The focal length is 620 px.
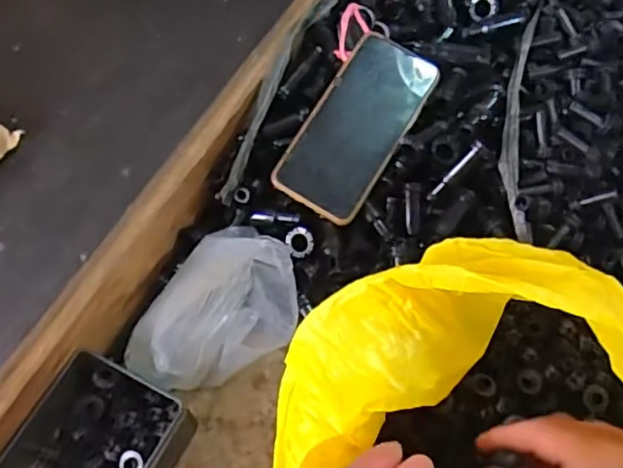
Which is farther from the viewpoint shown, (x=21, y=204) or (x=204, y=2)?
(x=204, y=2)

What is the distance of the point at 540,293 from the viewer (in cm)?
30.6

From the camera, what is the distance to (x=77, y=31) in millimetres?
1859

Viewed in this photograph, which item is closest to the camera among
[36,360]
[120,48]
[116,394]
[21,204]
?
[36,360]

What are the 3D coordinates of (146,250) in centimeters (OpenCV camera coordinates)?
(-13.0, 1.4, 49.9)

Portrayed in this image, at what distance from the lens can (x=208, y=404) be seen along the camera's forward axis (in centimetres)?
50.5

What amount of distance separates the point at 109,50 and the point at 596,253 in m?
1.576

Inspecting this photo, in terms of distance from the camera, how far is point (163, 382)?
50.5cm

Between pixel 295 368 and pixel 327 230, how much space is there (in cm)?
16.0

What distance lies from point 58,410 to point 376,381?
0.909ft

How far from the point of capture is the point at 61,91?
1686 millimetres

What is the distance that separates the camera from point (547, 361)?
443 millimetres

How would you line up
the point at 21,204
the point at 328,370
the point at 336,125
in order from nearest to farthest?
the point at 328,370 → the point at 336,125 → the point at 21,204

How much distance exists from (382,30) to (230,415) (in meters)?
0.370

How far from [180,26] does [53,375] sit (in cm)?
156.5

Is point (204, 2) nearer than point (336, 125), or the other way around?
point (336, 125)

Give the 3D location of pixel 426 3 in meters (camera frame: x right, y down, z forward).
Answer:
(0.108, -0.215, 0.588)

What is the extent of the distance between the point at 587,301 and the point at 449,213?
0.764 feet

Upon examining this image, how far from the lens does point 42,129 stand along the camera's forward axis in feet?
5.336

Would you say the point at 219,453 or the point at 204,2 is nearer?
the point at 219,453

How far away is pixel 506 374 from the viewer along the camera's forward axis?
44.6 centimetres

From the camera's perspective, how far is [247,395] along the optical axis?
0.508 metres

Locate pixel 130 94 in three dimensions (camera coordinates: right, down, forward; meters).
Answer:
(-0.482, -0.370, 1.699)
